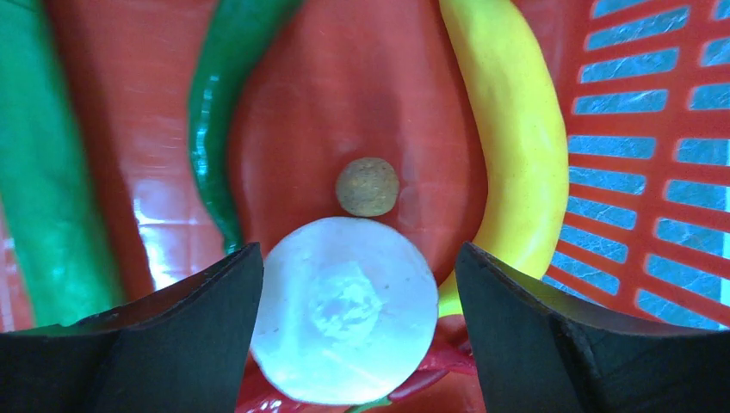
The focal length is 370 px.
depth to pixel (368, 266) (centimeters)	15.6
pixel (531, 381) depth (from camera) (centimeters)	8.3
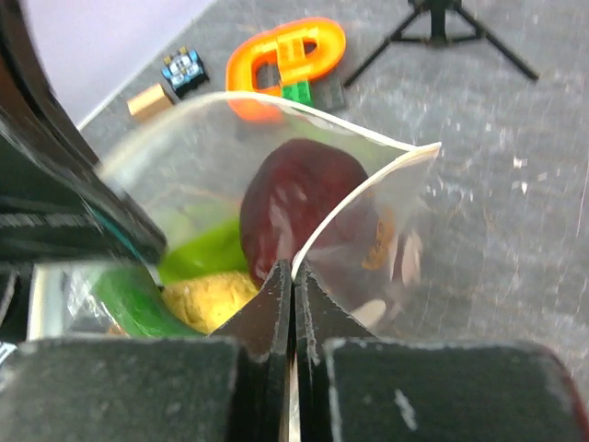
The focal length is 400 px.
depth to pixel (280, 89) (centimeters)	43.7
pixel (37, 195) depth (from camera) (centimeters)	15.2
